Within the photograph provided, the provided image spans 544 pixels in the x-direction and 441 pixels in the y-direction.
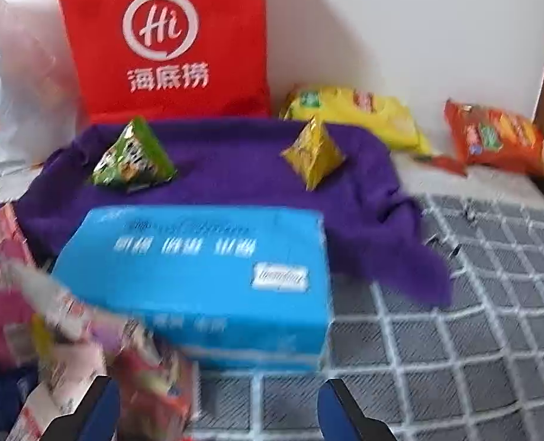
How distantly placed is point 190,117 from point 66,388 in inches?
13.46

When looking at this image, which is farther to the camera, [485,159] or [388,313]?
[485,159]

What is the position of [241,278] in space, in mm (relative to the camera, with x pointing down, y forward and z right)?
(28, 175, -15)

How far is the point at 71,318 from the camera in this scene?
0.139m

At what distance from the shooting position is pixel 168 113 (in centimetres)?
41.0

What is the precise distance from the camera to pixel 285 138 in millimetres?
405

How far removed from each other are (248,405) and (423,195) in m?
0.263

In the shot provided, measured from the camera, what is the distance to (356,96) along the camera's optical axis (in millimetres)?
455

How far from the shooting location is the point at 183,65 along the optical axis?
37.6 centimetres

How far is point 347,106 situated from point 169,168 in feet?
0.759

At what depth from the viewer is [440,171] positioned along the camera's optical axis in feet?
1.349

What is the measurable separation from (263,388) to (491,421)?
5.62 inches

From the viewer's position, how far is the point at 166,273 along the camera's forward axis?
17.6 cm

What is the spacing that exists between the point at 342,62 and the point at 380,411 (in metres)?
0.446

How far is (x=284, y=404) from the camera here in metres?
0.178

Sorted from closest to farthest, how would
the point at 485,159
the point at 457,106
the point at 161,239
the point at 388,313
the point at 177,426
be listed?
the point at 177,426, the point at 161,239, the point at 388,313, the point at 485,159, the point at 457,106

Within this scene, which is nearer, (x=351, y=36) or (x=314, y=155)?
(x=314, y=155)

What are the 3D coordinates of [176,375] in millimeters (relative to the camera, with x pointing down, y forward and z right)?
(77, 167, -47)

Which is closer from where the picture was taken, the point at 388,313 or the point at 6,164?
the point at 388,313

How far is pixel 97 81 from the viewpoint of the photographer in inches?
15.10

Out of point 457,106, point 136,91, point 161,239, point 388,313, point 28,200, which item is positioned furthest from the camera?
point 457,106

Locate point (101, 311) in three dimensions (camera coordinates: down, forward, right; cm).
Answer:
(4.1, 15.6, -8.1)

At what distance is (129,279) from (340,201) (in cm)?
20.2
